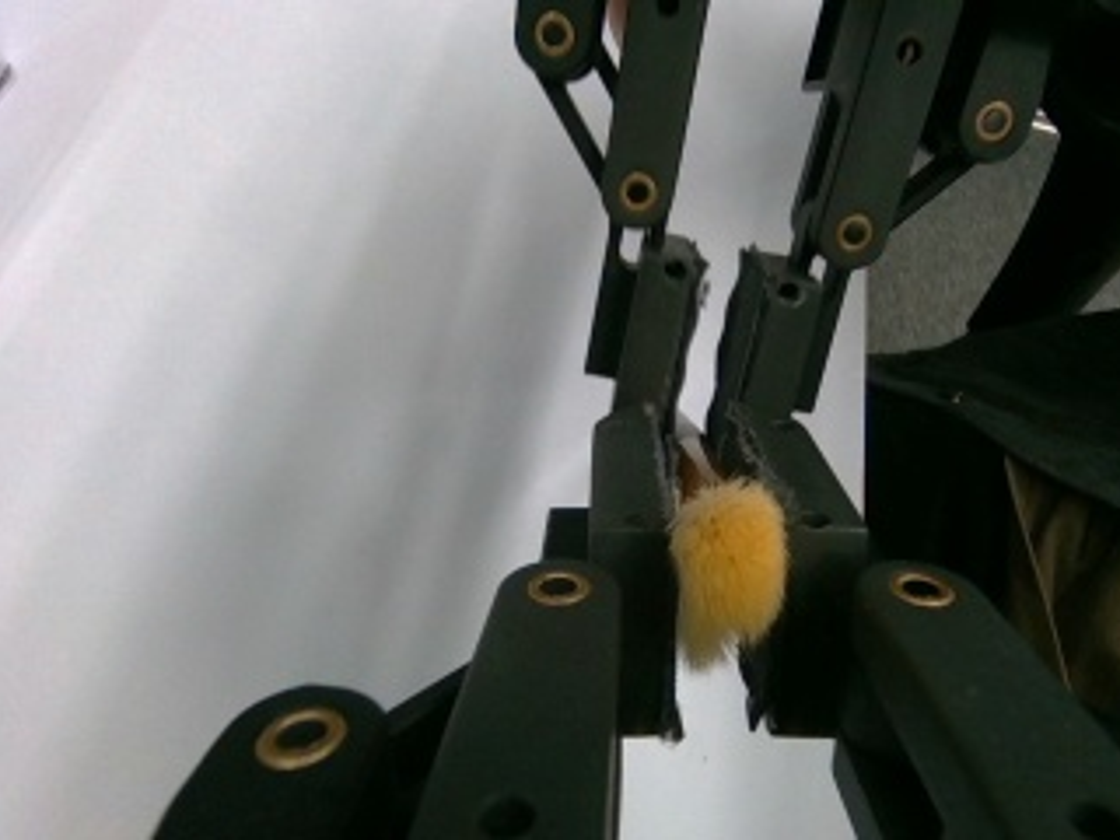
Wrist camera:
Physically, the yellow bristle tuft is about 15mm in length.
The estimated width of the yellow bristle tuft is 10mm.
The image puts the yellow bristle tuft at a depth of 73mm.
